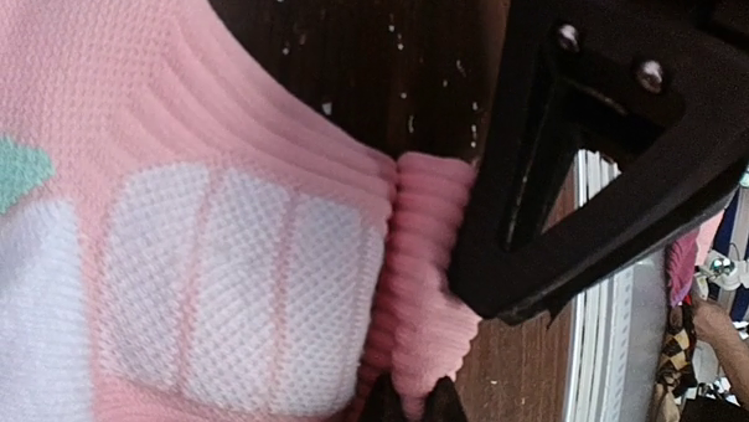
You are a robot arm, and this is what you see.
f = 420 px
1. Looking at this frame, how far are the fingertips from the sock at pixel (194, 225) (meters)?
The fingertips are 0.067 m from the sock at pixel (194, 225).
